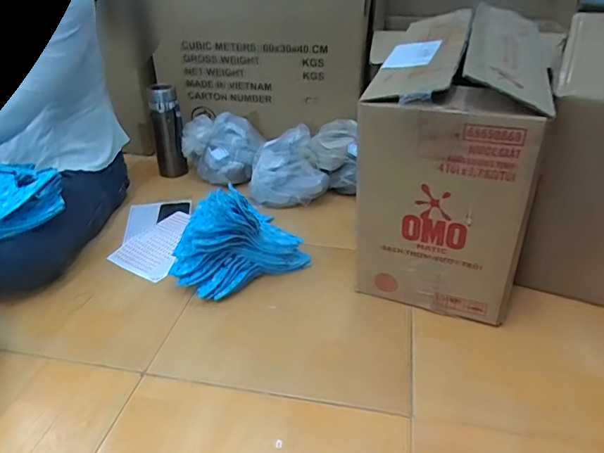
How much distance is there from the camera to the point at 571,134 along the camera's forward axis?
24.72 inches

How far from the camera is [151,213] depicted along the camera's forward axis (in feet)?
3.700

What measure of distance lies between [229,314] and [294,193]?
0.408 meters

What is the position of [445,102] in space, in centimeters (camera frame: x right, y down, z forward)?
(19.1, -16.5, 62.0)

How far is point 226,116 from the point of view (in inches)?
49.45

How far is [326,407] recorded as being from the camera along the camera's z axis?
25.96 inches

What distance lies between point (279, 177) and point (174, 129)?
35.1 cm

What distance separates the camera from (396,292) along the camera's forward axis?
83.5cm

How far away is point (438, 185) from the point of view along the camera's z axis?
0.684 metres

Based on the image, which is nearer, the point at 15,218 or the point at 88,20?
the point at 15,218

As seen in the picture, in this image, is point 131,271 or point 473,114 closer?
point 473,114

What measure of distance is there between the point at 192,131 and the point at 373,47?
1.723 ft

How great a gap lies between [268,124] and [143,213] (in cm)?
47.1

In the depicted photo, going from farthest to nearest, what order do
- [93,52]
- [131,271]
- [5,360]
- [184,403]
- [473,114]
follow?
[93,52], [131,271], [5,360], [184,403], [473,114]

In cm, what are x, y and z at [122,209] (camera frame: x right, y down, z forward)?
(-45.0, -4.2, 116.9)

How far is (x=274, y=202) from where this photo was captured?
1.146 m

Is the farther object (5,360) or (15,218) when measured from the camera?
(15,218)

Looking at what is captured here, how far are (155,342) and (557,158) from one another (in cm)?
69.1

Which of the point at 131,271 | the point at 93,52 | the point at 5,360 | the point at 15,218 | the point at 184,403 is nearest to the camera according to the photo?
the point at 184,403

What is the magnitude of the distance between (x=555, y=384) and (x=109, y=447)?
2.121 feet

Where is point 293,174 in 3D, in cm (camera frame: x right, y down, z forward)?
(-2.1, -12.5, 112.6)

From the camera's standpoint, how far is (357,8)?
1.166 metres

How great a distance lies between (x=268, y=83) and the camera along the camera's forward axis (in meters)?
1.330
